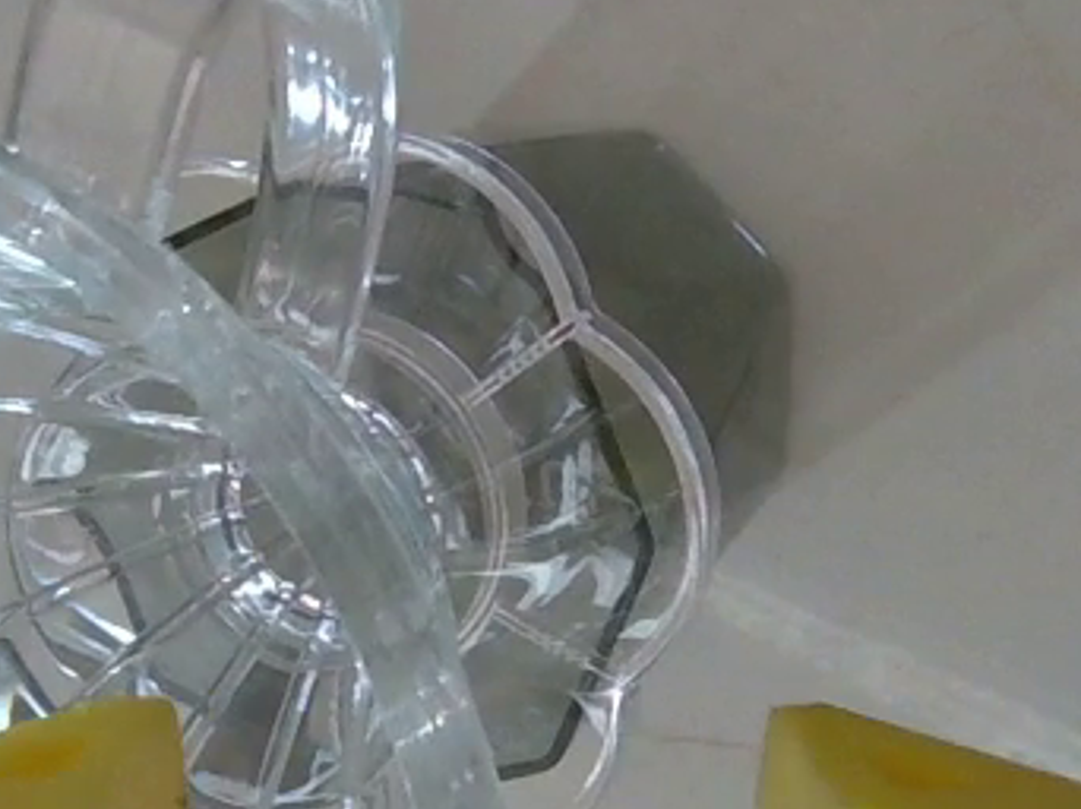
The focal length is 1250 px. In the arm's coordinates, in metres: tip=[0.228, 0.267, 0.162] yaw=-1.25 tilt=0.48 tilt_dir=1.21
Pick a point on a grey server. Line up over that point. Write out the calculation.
Grey server: pixel (700, 317)
Where the gripper would land: (774, 374)
Offset right in the image ≈ -0.015 m
Offset up in the image ≈ 0.009 m
Image right, in the arm's axes = (cos(yaw), sin(yaw)) = (cos(-1.25), sin(-1.25)) = (0.315, -0.949)
Image up, in the arm's axes = (-sin(yaw), cos(yaw)) = (0.949, 0.315)
Move = offset right * image right + offset up * image up = -0.015 * (0.315, -0.949) + 0.009 * (0.949, 0.315) = (0.004, 0.017) m
Goal = tip + move = (0.228, 0.267) + (0.004, 0.017) = (0.232, 0.284) m
Length of the move = sqrt(0.004^2 + 0.017^2) = 0.017 m
Already lined up (within 0.02 m)? 0.017 < 0.02, so yes
